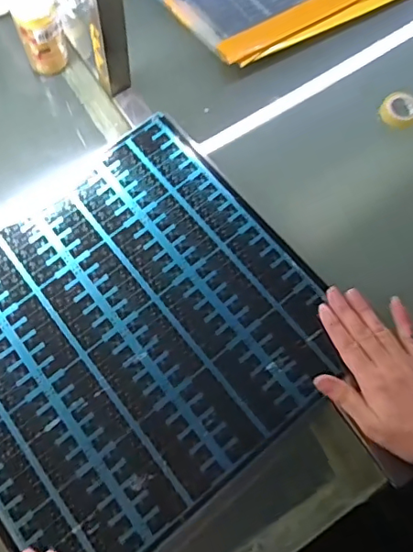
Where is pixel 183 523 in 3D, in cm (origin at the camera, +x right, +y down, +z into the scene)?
(-2.3, 21.5, 49.5)

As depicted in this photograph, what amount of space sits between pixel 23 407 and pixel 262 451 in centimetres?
22.8

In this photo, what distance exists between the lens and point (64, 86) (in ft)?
2.065

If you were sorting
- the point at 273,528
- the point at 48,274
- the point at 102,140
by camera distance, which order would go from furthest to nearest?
1. the point at 102,140
2. the point at 48,274
3. the point at 273,528

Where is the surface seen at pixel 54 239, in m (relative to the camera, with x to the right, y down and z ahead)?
(-0.164, -0.039, 0.556)

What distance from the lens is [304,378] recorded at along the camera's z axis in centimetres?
53.6

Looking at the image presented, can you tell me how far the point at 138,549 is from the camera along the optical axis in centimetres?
48.7

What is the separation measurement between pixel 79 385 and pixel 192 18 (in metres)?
0.465

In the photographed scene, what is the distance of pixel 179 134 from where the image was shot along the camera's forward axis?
606 millimetres

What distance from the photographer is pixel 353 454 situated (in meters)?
0.533

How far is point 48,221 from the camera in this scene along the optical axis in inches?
22.09

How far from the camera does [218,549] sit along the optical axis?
49.2cm

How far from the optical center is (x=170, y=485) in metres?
0.499

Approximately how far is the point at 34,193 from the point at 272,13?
387 mm

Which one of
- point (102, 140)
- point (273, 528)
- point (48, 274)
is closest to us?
point (273, 528)

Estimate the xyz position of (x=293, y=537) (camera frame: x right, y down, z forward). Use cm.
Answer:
(7.2, 22.3, 49.8)

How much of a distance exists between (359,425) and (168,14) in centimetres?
52.1

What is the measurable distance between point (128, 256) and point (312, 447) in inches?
10.00

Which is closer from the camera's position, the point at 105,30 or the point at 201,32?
the point at 105,30

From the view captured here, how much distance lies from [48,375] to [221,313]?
0.182 m

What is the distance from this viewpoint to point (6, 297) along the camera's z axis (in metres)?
0.536

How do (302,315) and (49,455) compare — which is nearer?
(49,455)

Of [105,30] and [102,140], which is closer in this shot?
[105,30]
